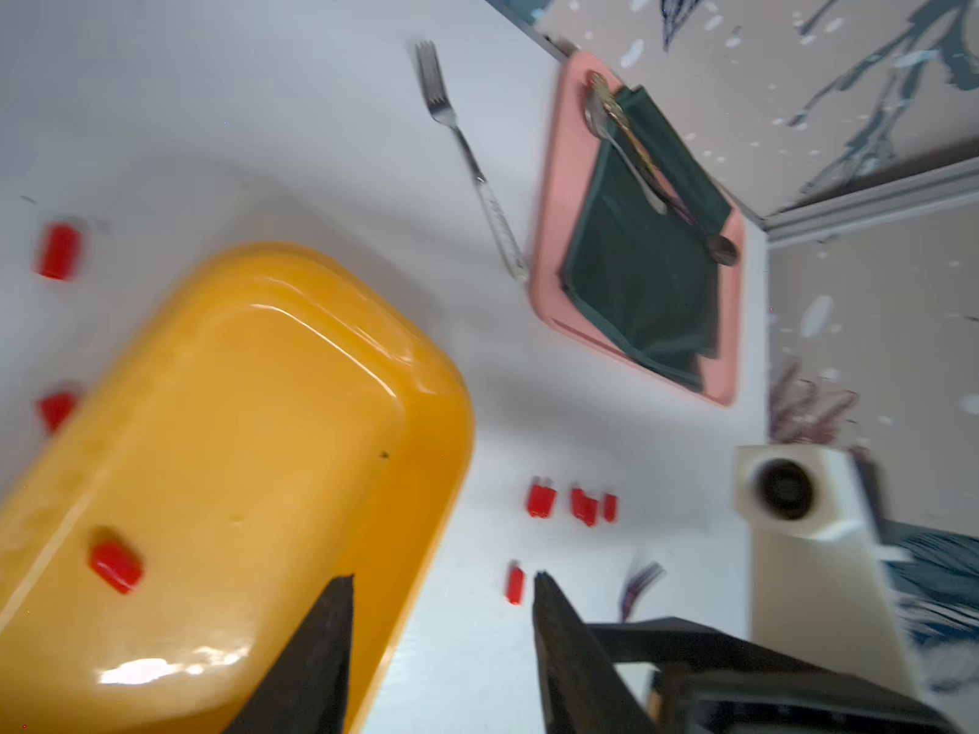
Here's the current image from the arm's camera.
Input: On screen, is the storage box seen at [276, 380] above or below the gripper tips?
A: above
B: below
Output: A
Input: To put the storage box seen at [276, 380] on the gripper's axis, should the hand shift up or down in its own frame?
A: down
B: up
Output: A
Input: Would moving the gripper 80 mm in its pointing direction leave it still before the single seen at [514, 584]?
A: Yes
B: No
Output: A
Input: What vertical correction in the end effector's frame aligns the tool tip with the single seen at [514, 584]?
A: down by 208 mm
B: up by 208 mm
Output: A
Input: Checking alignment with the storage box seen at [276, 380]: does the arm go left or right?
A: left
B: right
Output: A
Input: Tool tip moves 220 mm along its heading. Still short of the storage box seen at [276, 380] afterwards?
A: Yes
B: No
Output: B
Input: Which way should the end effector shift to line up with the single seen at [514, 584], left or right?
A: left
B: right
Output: B
